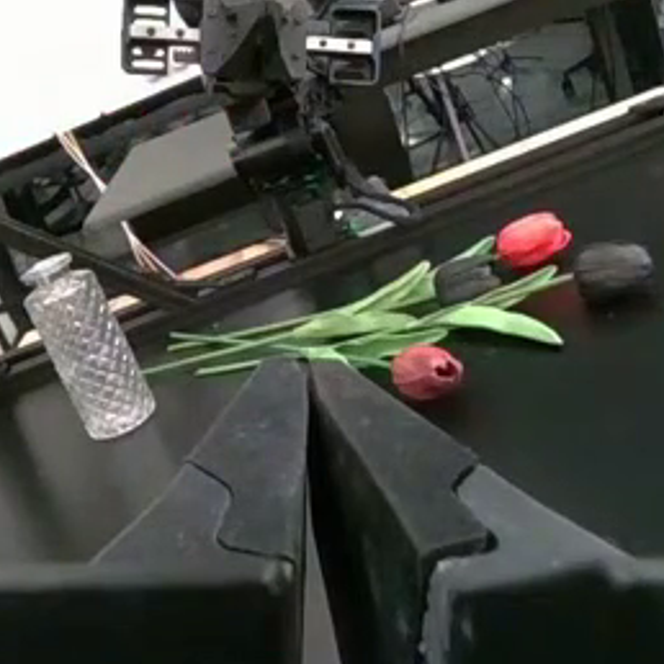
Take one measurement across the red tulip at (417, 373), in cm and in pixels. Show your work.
Actual span ≈ 3.8 cm
Endpoints: (392, 373), (461, 373)
Span in pixels = 461 − 392 = 69 px
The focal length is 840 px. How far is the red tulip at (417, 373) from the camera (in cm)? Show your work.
Depth = focal length × actual span ÷ span in pixels = 840 × 3.8 ÷ 69 = 46.3 cm
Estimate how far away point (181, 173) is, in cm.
117.1
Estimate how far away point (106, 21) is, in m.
3.325
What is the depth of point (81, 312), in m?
0.590
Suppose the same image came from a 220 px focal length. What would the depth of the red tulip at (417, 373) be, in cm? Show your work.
Depth = focal length × actual span ÷ span in pixels = 220 × 3.8 ÷ 69 = 12.1 cm
